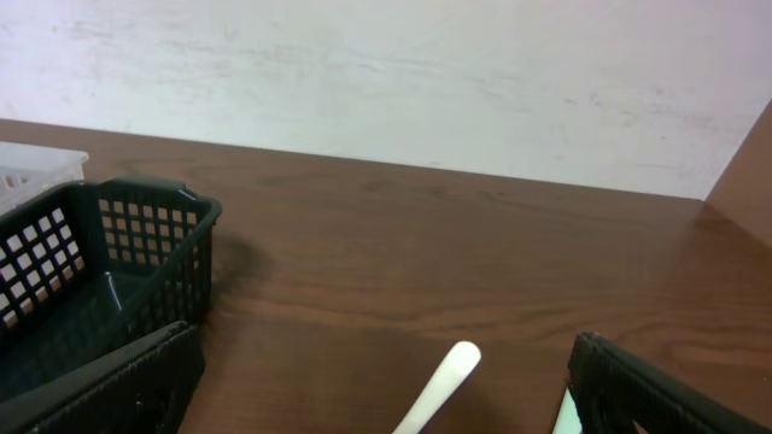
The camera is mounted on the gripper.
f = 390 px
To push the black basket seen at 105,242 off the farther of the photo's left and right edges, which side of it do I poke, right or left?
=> Left.
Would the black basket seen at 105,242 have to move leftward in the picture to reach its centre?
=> No.
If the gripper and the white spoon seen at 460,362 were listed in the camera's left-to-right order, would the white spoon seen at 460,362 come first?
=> No.
